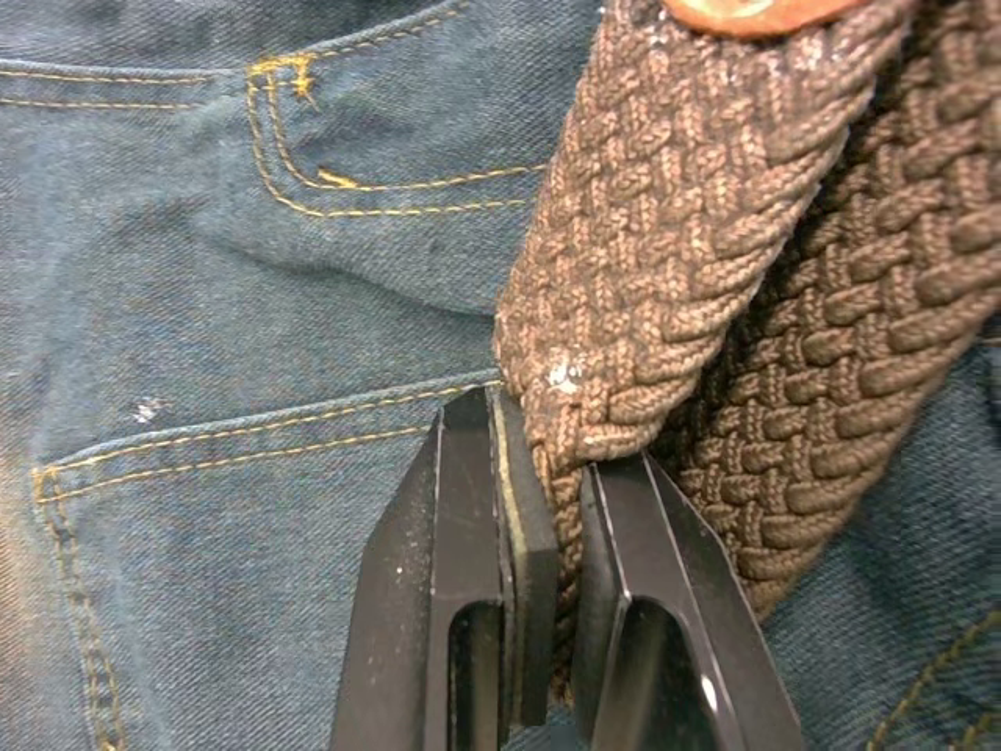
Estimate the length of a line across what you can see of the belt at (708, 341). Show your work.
Actual span ≈ 5.5 cm
Endpoints: (495, 341), (972, 341)
Apparent span = 972 − 495 = 477 px
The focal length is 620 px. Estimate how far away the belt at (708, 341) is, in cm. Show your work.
Depth = focal length × actual span ÷ apparent span = 620 × 5.5 ÷ 477 = 7.1 cm
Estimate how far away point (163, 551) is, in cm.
13.2
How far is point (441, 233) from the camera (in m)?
0.11
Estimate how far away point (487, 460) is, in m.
0.07
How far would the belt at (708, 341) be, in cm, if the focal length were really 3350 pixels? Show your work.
Depth = focal length × actual span ÷ apparent span = 3350 × 5.5 ÷ 477 = 38.6 cm
